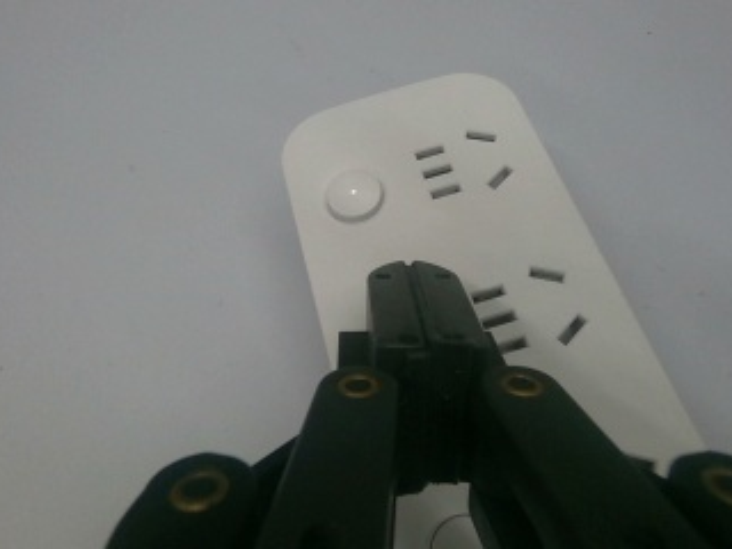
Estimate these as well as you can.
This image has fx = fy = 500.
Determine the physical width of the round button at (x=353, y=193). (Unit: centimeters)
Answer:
1.4 centimeters.
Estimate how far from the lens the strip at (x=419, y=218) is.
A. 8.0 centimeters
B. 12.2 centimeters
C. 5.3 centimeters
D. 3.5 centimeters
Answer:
B
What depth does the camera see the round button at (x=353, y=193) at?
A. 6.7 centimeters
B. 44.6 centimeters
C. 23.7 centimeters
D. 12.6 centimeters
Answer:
D
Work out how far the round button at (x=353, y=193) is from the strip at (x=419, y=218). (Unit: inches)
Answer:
0.7 inches.
